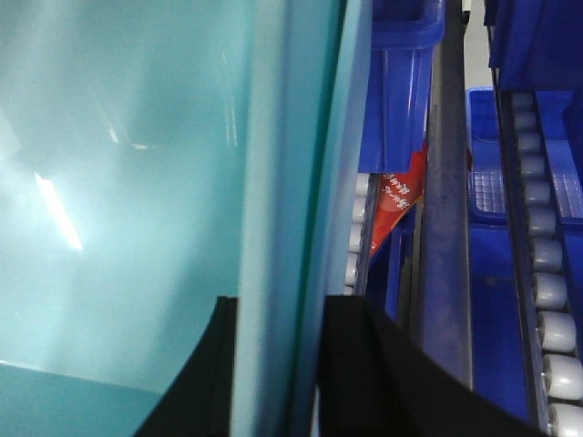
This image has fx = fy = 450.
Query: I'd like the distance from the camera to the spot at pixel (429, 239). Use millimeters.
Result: 377 mm
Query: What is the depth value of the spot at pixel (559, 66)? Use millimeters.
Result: 464 mm
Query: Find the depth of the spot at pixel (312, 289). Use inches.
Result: 3.7 in
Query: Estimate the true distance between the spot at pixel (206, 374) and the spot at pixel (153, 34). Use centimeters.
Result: 18.4 cm
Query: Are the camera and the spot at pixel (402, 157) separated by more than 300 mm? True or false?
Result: true
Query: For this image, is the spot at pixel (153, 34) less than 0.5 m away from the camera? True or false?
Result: true
